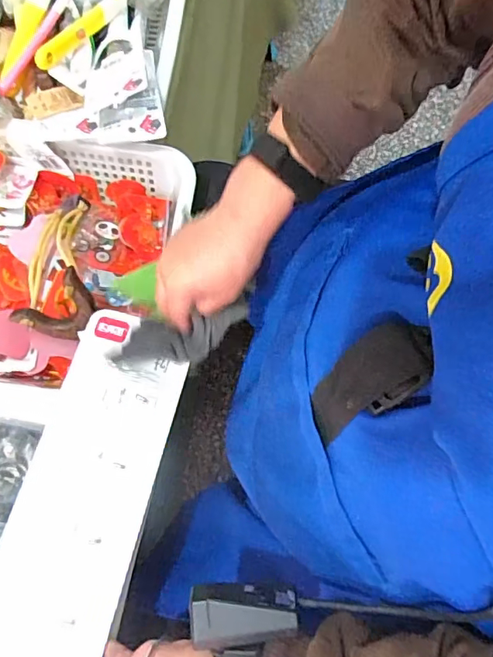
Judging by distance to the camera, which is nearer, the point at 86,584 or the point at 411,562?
the point at 411,562

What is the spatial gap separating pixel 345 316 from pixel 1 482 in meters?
0.381

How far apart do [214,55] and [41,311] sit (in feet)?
2.689

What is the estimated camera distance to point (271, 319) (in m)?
0.473

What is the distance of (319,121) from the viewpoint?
34.6 centimetres

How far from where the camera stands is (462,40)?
0.291m

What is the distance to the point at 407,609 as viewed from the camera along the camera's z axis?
1.044 feet

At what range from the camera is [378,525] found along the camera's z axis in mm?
301

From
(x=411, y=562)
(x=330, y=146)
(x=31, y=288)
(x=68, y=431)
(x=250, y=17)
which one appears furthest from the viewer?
(x=250, y=17)

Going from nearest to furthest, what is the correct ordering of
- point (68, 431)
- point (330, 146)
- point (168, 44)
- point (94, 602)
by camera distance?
point (330, 146) → point (94, 602) → point (68, 431) → point (168, 44)

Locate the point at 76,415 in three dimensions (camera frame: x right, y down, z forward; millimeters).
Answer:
(-154, 79, 460)

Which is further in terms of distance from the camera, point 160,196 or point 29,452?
point 160,196

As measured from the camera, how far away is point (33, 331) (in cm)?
52.7

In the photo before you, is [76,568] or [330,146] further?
[76,568]

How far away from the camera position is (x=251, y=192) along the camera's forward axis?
375 millimetres

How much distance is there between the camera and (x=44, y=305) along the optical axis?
21.54 inches

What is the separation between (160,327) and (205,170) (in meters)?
0.262

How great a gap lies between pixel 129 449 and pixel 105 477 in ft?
0.094

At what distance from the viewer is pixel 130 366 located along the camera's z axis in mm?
469

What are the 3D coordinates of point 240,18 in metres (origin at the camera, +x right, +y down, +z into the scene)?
(-0.012, -0.632, 1.007)

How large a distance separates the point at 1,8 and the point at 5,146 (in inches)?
7.49

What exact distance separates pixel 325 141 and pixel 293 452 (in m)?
0.224

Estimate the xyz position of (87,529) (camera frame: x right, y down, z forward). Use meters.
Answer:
(-0.127, 0.161, 0.409)
